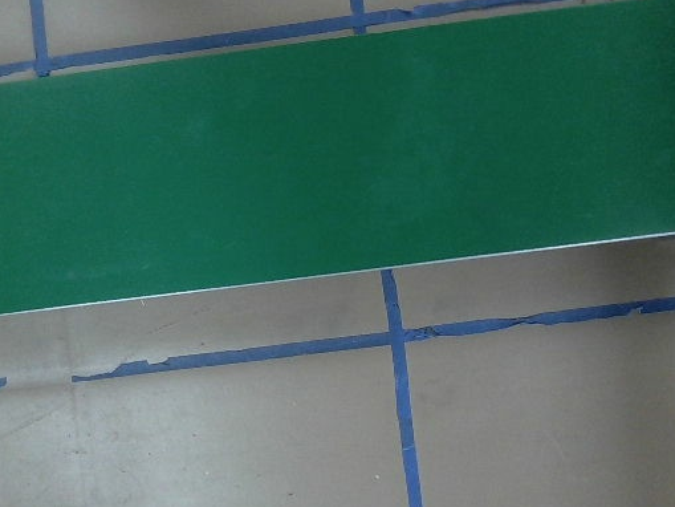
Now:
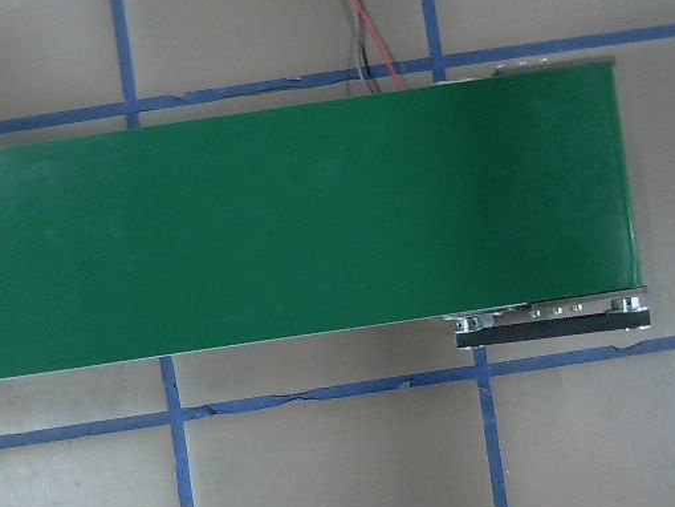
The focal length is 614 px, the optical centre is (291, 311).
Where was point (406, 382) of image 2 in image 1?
[637, 309]
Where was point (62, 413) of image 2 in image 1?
[282, 331]
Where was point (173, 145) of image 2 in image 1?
[438, 46]
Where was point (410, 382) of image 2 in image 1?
[642, 309]
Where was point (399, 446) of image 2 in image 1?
[627, 374]
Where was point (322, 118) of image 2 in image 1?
[594, 20]
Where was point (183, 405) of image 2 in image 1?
[405, 326]
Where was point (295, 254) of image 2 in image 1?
[562, 159]
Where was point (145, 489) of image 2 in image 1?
[363, 409]
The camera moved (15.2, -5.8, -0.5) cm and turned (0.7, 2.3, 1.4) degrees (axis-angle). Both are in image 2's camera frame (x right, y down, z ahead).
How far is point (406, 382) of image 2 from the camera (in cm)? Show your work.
Match in image 1: (637, 309)
Lens distortion: small
Corrected for the turn = (637, 309) rotated by (-0.7, -2.3, -1.4) degrees = (605, 308)
Parallax in x = 605 − 406 = 199 px
Pixels from centre = 605 − 291 = 314 px
Depth = (focal length × move right − pixels from centre × move ahead) ÷ parallax = (614 × 15.2 − 314 × (-0.5)) ÷ 199 = (9332.8 − (-157)) ÷ 199 = 9489.8 ÷ 199 = 47.7 cm
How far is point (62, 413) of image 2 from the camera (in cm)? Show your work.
Match in image 1: (282, 331)
Lens distortion: small
Corrected for the turn = (282, 331) rotated by (-0.7, -2.3, -1.4) degrees = (258, 339)
Parallax in x = 258 − 62 = 196 px
Pixels from centre = 258 − 291 = -33 px
Depth = (focal length × move right − pixels from centre × move ahead) ÷ parallax = (614 × 15.2 − (-33) × (-0.5)) ÷ 196 = (9332.8 − 16.5) ÷ 196 = 9316.3 ÷ 196 = 47.5 cm
